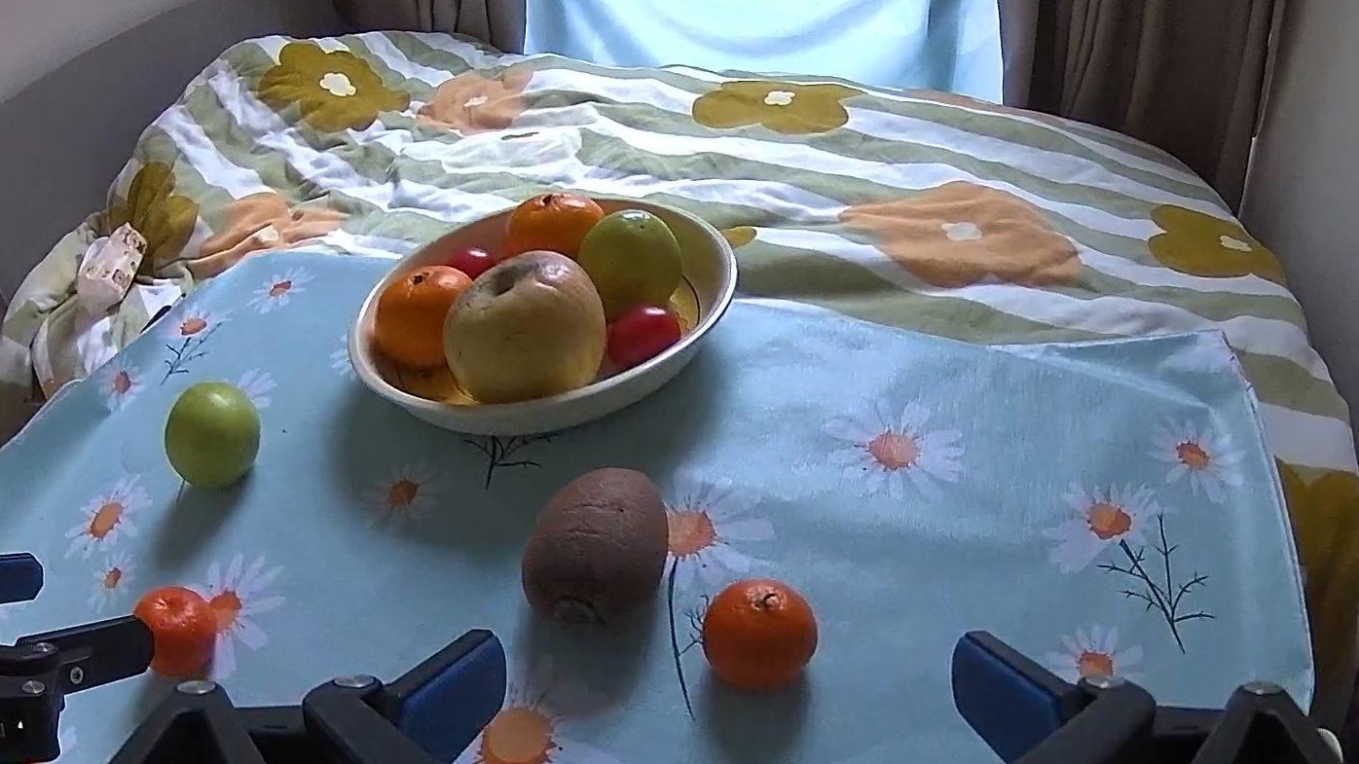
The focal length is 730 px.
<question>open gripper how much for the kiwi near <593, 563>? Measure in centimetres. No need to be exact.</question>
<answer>I'd put it at 5 centimetres.</answer>
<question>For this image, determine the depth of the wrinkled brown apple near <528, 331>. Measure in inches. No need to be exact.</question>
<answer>11 inches from the camera.</answer>
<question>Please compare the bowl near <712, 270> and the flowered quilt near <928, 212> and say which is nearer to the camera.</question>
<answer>The bowl sits closer.</answer>
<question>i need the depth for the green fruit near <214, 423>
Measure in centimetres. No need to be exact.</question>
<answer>Its depth is about 28 centimetres.</answer>
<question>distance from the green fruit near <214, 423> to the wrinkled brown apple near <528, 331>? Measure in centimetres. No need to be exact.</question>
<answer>I'd say 17 centimetres.</answer>
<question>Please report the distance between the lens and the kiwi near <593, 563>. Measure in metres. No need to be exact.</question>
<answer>0.23 metres from the camera.</answer>
